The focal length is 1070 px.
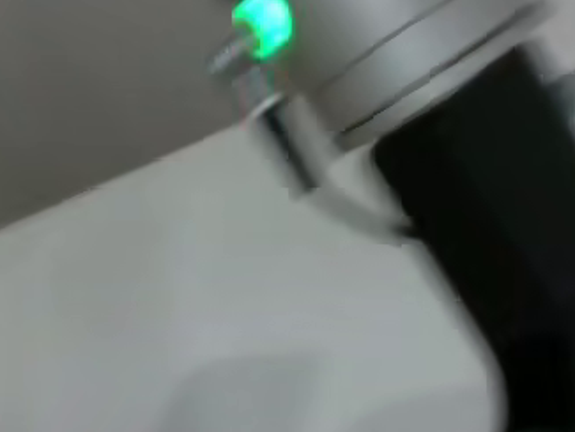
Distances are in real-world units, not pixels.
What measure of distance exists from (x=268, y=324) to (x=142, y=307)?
0.086 m

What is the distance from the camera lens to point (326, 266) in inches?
21.88

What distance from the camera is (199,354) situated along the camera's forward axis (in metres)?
0.534

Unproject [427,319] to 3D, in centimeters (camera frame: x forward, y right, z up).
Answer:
(49.5, 6.5, -4.8)

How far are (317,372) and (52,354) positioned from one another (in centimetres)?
16.4

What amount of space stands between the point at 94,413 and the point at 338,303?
0.428 feet

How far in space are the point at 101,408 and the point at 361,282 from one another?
0.466 feet

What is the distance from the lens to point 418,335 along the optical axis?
19.25 inches

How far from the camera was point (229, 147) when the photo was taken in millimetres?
696

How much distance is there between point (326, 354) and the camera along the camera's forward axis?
500mm

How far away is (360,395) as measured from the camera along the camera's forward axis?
47.1 cm

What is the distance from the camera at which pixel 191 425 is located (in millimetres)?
493

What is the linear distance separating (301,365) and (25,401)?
152 millimetres

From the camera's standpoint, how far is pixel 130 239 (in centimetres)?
64.5

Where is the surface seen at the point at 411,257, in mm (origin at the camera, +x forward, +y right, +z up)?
(536, 62, -21)

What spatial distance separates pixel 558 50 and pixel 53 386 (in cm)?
35.6

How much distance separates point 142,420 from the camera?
50.9 cm

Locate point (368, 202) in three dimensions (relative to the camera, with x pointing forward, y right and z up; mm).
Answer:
(590, 45, 7)
